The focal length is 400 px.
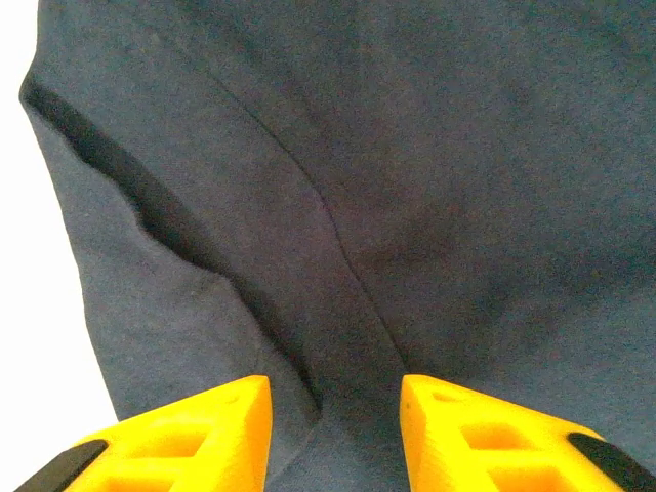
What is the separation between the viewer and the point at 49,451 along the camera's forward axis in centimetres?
15.4

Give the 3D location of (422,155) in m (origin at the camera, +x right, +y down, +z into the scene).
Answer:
(0.028, -0.026, 0.118)

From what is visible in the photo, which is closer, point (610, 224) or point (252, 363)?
point (610, 224)

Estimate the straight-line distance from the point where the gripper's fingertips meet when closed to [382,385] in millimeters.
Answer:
40

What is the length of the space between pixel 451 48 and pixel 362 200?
0.165ft

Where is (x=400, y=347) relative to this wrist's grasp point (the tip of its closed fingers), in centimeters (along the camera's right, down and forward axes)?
(2.1, -0.3, 3.3)

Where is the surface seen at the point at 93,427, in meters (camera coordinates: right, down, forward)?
(-0.088, 0.068, 0.150)

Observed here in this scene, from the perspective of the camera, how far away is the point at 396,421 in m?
0.129

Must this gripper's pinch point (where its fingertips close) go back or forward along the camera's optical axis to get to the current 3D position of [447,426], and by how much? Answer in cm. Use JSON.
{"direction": "back", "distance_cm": 2.7}

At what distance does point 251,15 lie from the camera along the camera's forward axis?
0.121 metres

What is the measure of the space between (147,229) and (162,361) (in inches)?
1.84

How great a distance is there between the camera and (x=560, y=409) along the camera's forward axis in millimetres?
124

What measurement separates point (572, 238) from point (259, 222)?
0.093m

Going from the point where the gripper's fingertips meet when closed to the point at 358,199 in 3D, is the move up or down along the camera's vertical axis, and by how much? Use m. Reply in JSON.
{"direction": "up", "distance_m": 0.049}

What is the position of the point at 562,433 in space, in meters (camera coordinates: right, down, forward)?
(0.037, 0.030, 0.064)

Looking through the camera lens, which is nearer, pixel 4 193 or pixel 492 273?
pixel 492 273

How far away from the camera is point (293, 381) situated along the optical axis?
134 millimetres

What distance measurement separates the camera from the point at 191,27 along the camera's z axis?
0.124m

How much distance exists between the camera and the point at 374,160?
12.2 cm

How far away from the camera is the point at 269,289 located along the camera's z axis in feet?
0.438

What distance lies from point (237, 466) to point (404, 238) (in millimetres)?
78

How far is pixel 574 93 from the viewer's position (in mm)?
110

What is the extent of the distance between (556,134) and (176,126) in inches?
4.49
